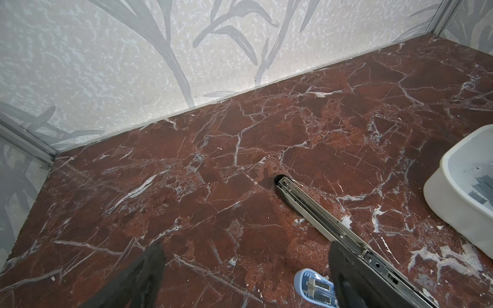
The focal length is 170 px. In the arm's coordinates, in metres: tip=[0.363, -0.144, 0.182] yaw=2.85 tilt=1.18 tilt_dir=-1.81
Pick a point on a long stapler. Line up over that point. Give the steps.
Long stapler: at (314, 211)
Where the gripper would land: (261, 287)
Gap right in the image: about 0.083 m
Gap up in the image: about 0.078 m
Image right, in the arm's axes = (cos(yaw), sin(yaw)) = (cos(2.85), sin(2.85)) = (-0.958, 0.287)
Image up, in the arm's axes = (-sin(yaw), cos(yaw)) = (-0.287, -0.958)
Move = gap right * image right + gap up * image up = 0.083 * (-0.958, 0.287) + 0.078 * (-0.287, -0.958) = (-0.102, -0.051) m
Target = tip + move = (0.363, -0.144) + (-0.102, -0.051) = (0.261, -0.195) m
Length of the move = sqrt((-0.102)^2 + (-0.051)^2) = 0.114 m
Already lined up (within 0.02 m)? 0.114 >= 0.02, so no
